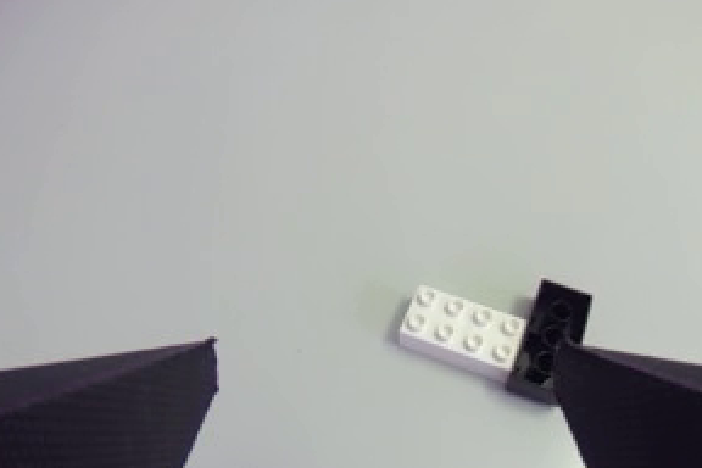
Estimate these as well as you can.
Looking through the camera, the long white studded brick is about 285 mm away.
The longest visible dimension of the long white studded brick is 60 mm.
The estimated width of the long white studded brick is 33 mm.
